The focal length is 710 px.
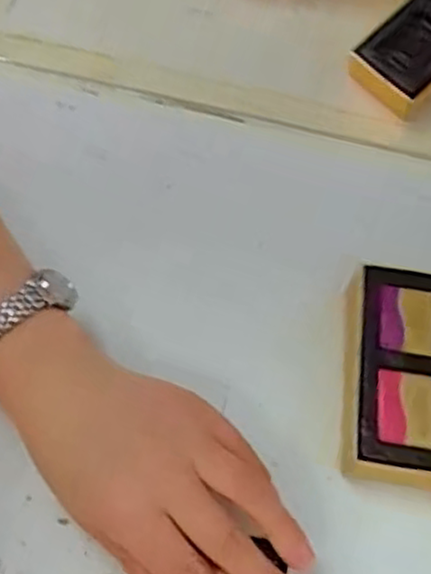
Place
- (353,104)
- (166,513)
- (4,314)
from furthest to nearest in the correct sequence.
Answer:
(353,104) → (4,314) → (166,513)

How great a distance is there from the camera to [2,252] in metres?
0.350

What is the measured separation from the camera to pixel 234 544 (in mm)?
309

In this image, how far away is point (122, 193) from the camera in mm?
453

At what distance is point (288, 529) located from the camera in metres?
0.322

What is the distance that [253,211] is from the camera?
0.454 metres

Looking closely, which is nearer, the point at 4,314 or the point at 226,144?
the point at 4,314

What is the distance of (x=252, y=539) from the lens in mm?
313

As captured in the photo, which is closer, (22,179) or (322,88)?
(22,179)

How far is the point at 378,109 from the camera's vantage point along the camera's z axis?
1.623ft

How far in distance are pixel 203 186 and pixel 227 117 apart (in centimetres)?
5.8

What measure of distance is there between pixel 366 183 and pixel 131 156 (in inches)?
6.16

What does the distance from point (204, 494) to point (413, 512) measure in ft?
0.405

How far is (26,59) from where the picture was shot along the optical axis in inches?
19.23

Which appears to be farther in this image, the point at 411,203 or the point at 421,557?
the point at 411,203

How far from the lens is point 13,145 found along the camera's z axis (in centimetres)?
46.4

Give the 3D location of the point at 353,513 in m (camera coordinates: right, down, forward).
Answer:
(0.070, 0.116, 0.364)

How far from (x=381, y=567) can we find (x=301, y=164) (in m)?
0.255

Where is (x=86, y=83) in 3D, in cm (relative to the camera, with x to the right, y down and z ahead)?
(-8.9, -13.9, 48.2)

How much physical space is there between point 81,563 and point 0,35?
0.362 meters

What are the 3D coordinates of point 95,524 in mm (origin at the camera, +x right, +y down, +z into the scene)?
(-54, 105, 309)

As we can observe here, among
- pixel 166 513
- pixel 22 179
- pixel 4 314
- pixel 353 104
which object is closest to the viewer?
pixel 166 513

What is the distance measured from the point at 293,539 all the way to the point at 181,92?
1.000 ft
